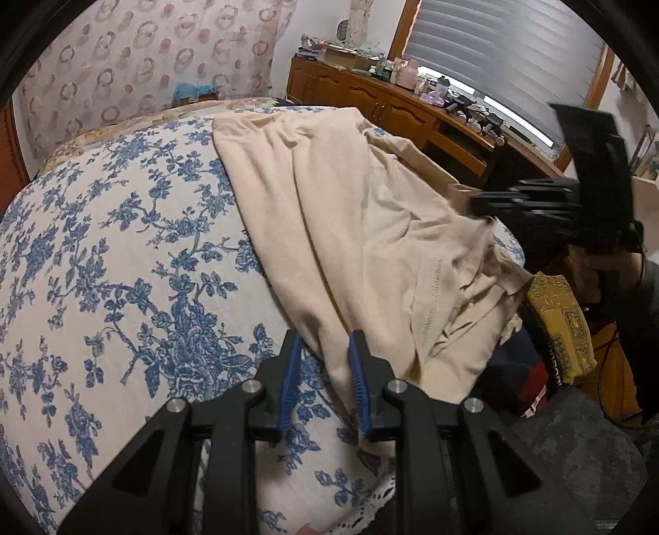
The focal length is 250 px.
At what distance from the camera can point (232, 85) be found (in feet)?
5.16

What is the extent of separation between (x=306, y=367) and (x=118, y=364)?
11.8cm

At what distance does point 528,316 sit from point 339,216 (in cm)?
59.9

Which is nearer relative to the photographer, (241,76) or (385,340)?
(385,340)

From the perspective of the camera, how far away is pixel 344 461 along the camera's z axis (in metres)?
0.10

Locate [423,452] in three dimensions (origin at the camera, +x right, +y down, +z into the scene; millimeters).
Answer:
(25, 46, 49)

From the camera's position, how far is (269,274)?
16.2cm

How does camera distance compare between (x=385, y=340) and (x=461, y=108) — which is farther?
(x=461, y=108)

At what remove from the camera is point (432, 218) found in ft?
0.72

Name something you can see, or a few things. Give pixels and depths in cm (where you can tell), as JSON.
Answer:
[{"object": "wooden sideboard", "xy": [371, 99], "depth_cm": 133.8}, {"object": "blue-flowered bedspread", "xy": [124, 247], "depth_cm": 15.0}, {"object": "yellow patterned cushion", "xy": [560, 325]}, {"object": "beige garment", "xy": [350, 214], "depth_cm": 19.3}]

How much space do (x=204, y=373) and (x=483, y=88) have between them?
6.453 feet

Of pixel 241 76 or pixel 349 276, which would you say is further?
pixel 241 76

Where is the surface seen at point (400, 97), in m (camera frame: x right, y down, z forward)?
(0.433, -1.043, 1.190)

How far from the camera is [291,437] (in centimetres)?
11.1

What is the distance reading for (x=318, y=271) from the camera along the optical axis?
16.4 centimetres

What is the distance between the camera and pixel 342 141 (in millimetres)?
246

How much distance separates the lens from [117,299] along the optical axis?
127 mm

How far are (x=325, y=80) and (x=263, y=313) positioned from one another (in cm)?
206.2
